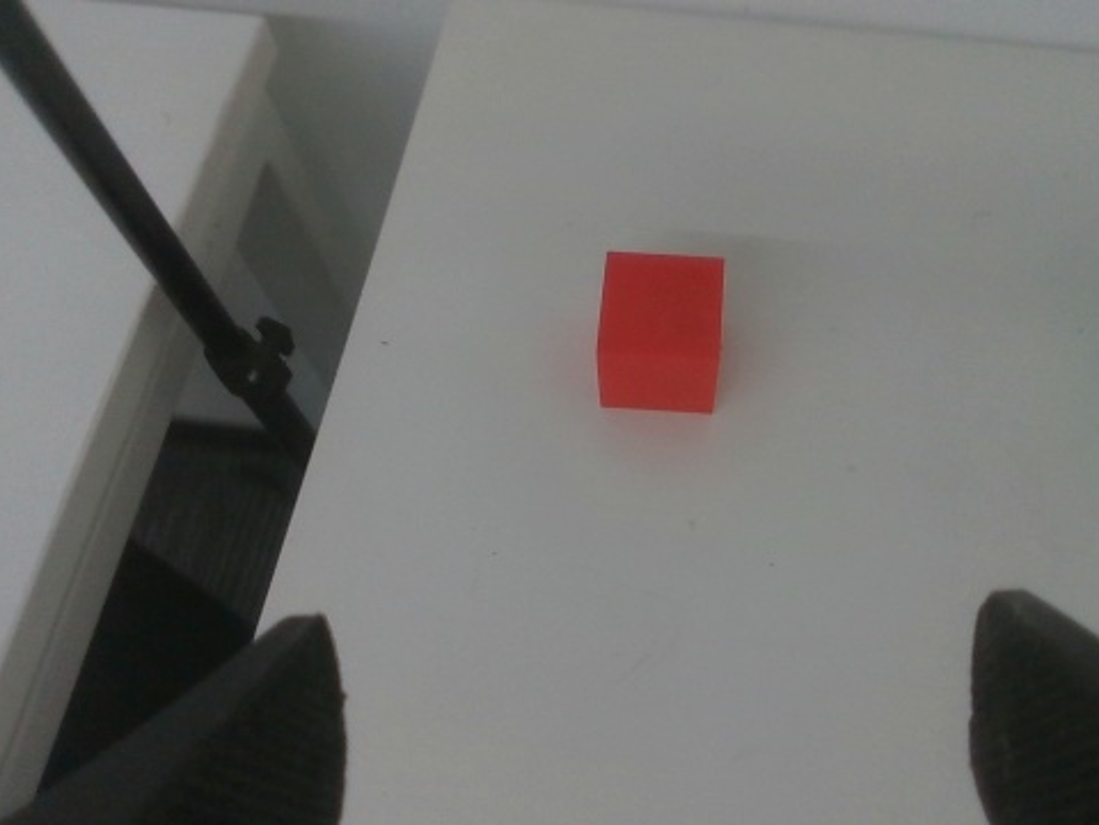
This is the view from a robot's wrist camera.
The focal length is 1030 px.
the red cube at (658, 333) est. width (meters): 0.050
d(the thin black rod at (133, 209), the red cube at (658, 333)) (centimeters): 21.1
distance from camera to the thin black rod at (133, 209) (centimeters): 40.8
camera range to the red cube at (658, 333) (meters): 0.414
